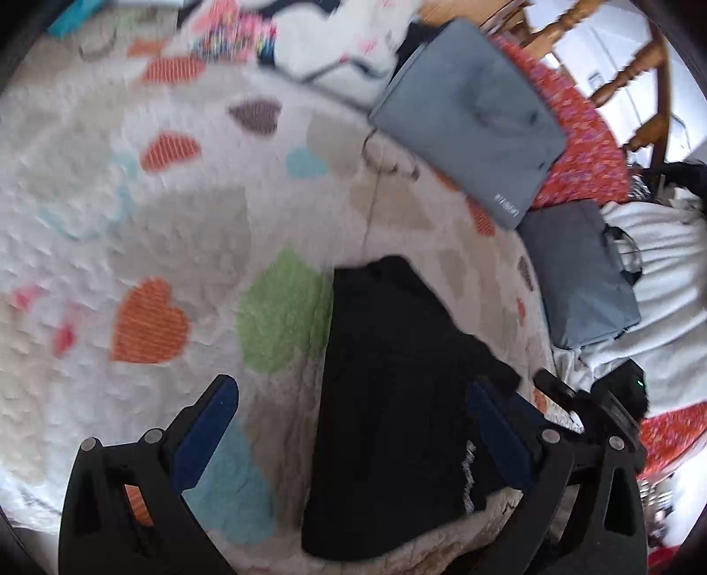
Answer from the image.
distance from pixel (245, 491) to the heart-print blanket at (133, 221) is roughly 20cm
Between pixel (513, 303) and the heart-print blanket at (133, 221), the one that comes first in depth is the heart-print blanket at (133, 221).
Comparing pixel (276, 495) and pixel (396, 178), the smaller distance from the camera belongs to pixel (276, 495).
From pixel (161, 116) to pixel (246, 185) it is 14cm.
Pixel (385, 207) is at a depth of 30cm.
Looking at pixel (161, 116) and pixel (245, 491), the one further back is pixel (161, 116).
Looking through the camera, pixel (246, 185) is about 22cm away.
